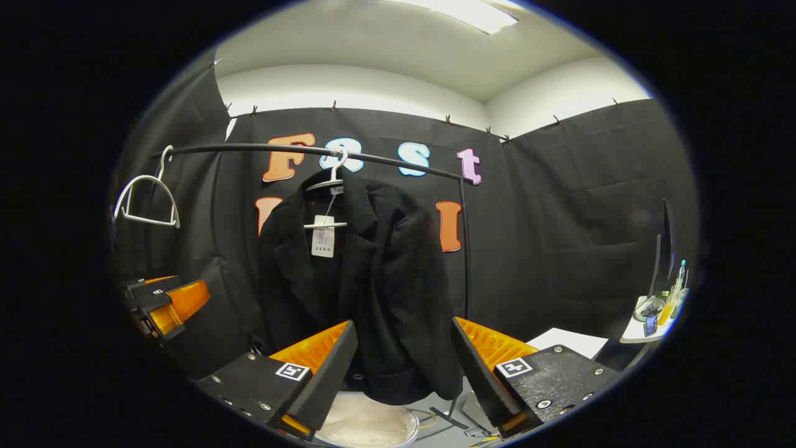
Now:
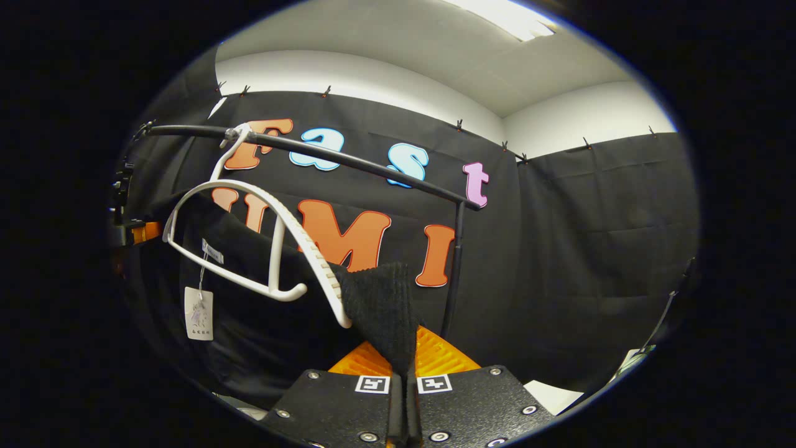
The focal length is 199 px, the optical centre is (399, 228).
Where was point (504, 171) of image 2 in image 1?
[491, 153]
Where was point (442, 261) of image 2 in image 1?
[454, 229]
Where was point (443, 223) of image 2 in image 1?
[449, 199]
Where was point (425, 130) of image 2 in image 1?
[422, 129]
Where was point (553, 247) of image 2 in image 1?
[542, 209]
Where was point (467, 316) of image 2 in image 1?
[482, 272]
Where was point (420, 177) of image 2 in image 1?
[426, 165]
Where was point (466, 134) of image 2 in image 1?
[455, 127]
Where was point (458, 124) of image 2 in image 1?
[447, 119]
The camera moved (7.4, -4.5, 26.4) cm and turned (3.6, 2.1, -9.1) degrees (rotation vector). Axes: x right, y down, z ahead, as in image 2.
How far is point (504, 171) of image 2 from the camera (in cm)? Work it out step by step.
Same point in image 1: (491, 153)
Lens distortion: too large to triangulate
Depth by eye ≈ 108.2 cm
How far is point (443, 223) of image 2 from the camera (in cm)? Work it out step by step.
Same point in image 1: (449, 199)
Lens distortion: small
Without the rotation = (449, 199) rotated by (-3.6, -2.1, 9.1) degrees = (444, 219)
Parallax in y = 219 − 223 = -4 px, too small to triangulate
Depth by eye ≈ 94.7 cm
